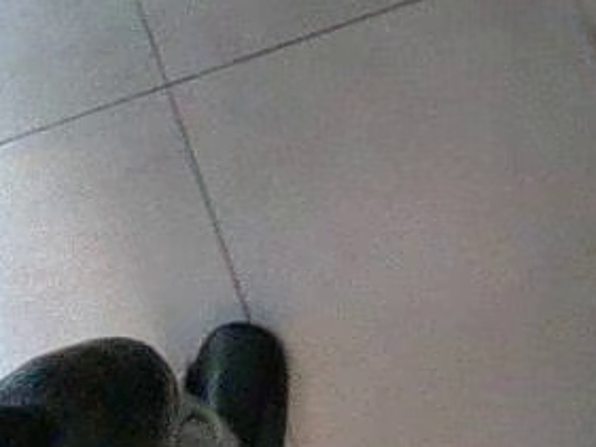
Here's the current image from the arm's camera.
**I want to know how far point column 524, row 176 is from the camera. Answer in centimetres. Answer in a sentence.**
Point column 524, row 176 appears at a camera distance of 63.0 cm.

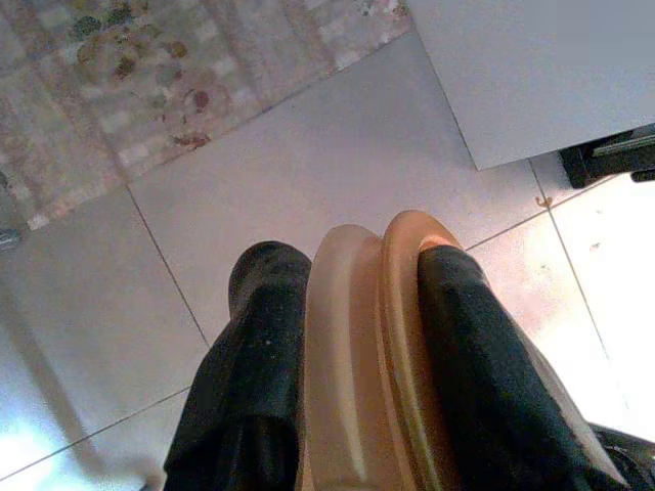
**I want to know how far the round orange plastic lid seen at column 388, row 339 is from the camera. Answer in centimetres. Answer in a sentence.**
The round orange plastic lid seen at column 388, row 339 appears at a camera distance of 7.1 cm.

